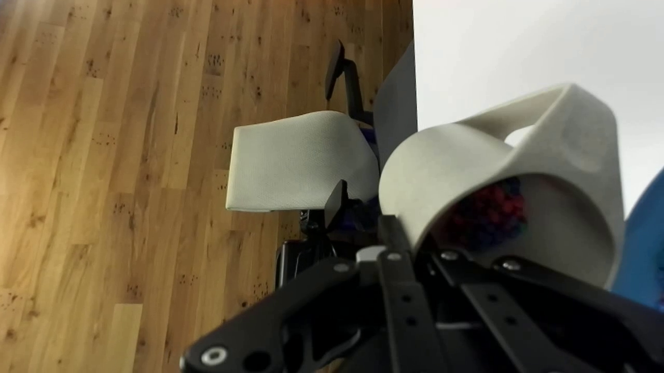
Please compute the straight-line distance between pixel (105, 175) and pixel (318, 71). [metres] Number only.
1.402
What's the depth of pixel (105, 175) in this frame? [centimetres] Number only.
203.8
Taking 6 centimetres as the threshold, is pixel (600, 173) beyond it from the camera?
yes
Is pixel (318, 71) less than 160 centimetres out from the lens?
no
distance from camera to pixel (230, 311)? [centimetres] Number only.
197.1
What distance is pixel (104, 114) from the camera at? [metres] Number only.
2.133
